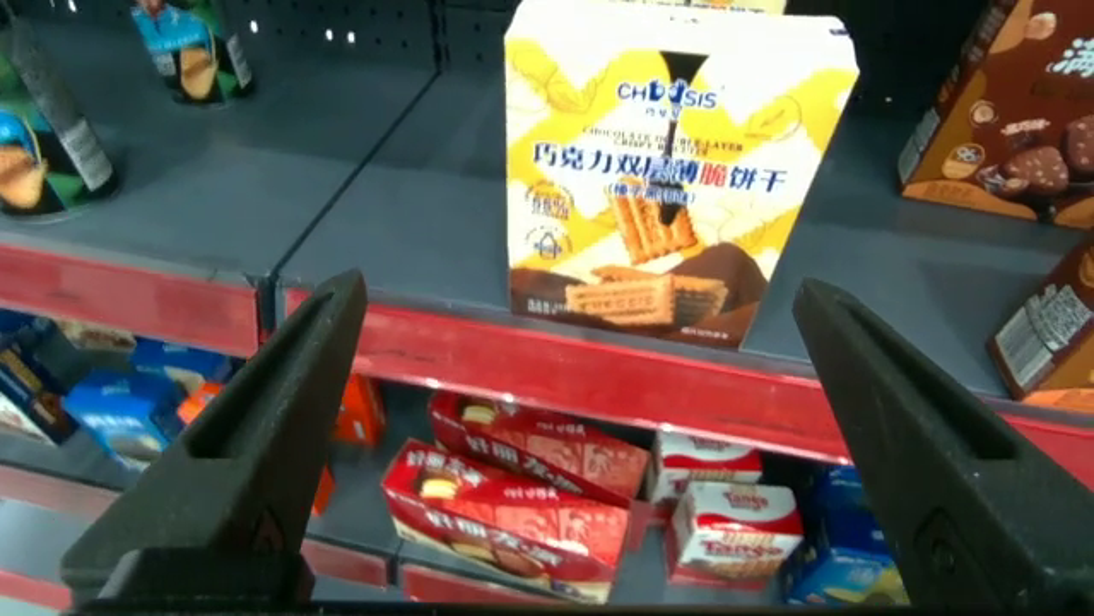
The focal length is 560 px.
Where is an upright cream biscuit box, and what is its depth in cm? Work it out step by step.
Position in the image: (674, 163)
Edges: (506, 152), (810, 185)
Size in the image = √((810 − 506)² + (185 − 152)²) = 306 px
Real size ≈ 11.0 cm
Distance = focal length × real size ÷ size in the image = 560 × 11.0 ÷ 306 = 20.1 cm
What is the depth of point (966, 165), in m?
0.33
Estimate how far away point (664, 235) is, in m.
0.22
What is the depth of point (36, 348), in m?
0.76
